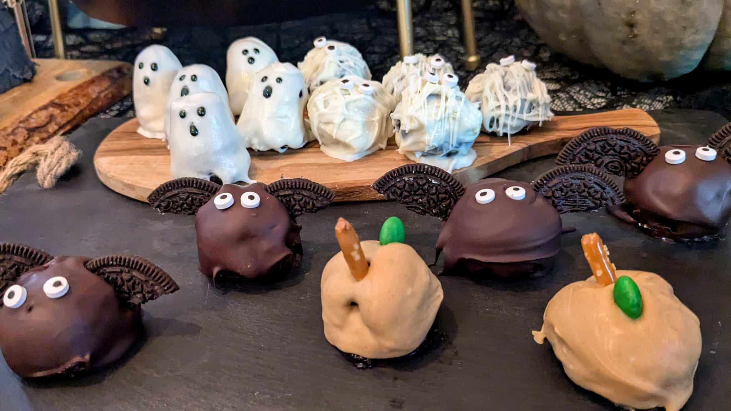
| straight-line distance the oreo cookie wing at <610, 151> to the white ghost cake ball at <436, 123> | 8.3 centimeters. |
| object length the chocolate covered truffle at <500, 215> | 10.1 centimeters. |
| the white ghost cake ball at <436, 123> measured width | 4.3 centimeters. |
